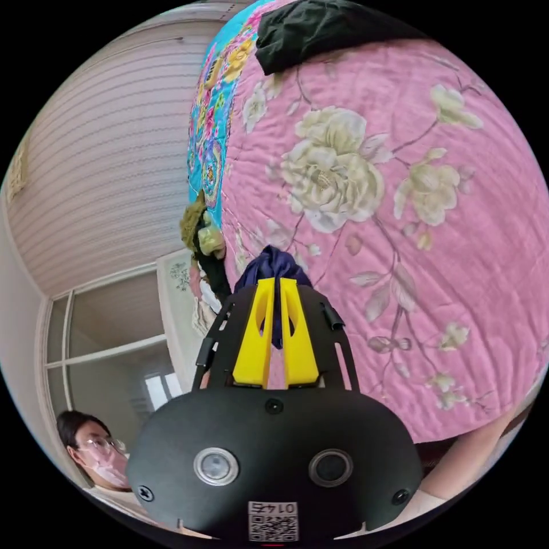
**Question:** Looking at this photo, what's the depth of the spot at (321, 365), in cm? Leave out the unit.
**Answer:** 6

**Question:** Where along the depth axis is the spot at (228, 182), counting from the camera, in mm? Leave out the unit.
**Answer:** 468

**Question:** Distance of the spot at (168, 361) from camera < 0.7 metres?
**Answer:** no

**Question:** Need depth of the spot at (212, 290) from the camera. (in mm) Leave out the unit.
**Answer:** 784

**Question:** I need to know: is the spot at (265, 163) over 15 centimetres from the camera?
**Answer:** yes

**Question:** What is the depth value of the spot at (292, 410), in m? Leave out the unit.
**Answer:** 0.04

